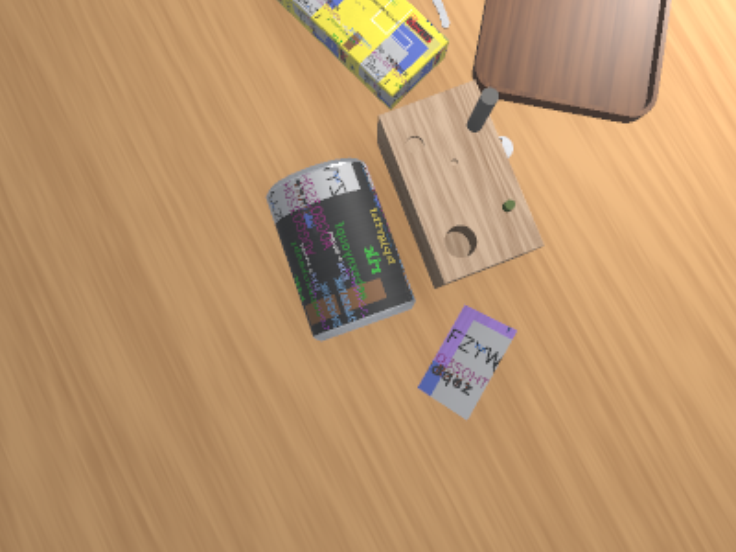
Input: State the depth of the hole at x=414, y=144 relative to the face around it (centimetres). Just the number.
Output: 0.4
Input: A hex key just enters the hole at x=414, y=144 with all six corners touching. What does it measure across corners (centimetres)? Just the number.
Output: 1.2
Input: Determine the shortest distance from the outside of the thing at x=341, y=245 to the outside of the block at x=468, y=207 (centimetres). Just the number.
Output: 1.7
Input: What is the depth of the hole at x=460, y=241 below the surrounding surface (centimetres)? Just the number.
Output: 3.4
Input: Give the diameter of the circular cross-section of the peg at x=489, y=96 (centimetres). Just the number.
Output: 1.0
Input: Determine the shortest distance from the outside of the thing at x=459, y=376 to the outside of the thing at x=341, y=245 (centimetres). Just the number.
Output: 4.1
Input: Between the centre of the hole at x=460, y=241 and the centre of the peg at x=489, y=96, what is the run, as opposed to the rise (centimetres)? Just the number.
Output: 7.8
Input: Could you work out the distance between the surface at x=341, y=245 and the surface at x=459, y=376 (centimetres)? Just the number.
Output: 13.0
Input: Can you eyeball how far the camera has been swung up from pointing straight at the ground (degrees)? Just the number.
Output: 4
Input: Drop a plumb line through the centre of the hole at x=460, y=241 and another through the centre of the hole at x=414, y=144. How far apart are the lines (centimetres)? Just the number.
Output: 7.0
